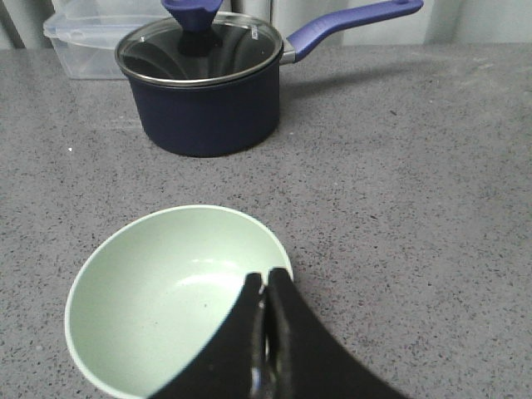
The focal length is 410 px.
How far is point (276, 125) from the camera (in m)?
0.463
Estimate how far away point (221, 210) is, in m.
0.294
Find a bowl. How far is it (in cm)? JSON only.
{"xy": [154, 293], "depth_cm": 30.2}
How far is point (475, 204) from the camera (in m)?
0.365
